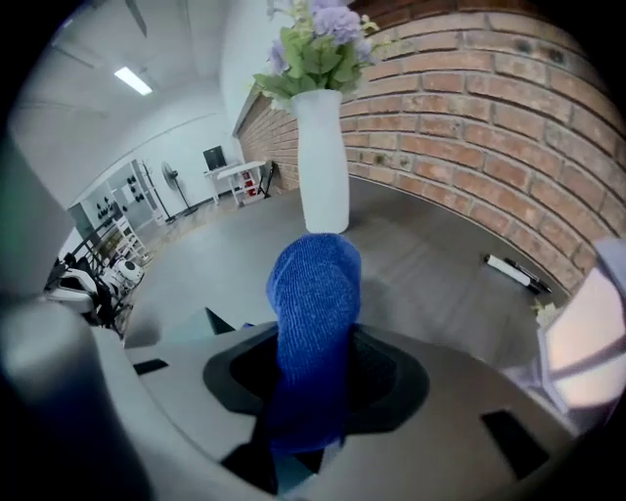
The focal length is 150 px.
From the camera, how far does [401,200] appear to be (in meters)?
0.37

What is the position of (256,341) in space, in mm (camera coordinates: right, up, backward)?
(-29, -45, -64)

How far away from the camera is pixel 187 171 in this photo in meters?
2.83

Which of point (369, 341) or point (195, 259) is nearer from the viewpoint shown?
point (369, 341)

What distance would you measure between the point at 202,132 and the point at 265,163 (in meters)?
3.03

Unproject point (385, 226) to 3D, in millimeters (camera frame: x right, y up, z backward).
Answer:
(145, 53, -286)

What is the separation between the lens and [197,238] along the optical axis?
0.36 meters

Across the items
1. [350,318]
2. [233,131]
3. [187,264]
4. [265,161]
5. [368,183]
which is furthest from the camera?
[233,131]

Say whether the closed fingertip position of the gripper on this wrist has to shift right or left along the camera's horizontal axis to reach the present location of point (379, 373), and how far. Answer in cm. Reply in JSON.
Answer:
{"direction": "right", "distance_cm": 4.0}

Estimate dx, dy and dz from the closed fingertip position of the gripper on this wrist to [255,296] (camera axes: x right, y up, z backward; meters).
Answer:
(-0.078, -0.011, -0.091)

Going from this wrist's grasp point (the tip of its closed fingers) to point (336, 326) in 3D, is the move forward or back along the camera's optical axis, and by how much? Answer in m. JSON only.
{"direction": "back", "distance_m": 0.025}

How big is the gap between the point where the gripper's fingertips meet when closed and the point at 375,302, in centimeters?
10.2

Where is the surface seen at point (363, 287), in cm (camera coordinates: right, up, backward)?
(6.3, -4.7, -18.9)

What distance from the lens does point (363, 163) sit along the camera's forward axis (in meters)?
0.51

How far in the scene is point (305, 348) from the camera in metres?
0.07

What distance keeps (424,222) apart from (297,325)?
0.34m

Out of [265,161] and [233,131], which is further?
[233,131]

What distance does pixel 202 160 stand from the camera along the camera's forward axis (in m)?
2.88

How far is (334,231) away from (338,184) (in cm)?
8.7

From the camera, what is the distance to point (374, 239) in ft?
0.85

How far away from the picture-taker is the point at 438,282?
173 mm

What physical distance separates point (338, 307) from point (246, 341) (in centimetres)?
5.4

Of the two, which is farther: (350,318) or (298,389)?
(350,318)

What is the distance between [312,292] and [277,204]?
41.1cm

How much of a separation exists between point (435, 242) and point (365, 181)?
0.40 metres

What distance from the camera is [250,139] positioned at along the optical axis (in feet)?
6.23

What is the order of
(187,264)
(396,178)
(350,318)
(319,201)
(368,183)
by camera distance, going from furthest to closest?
(368,183), (396,178), (187,264), (319,201), (350,318)
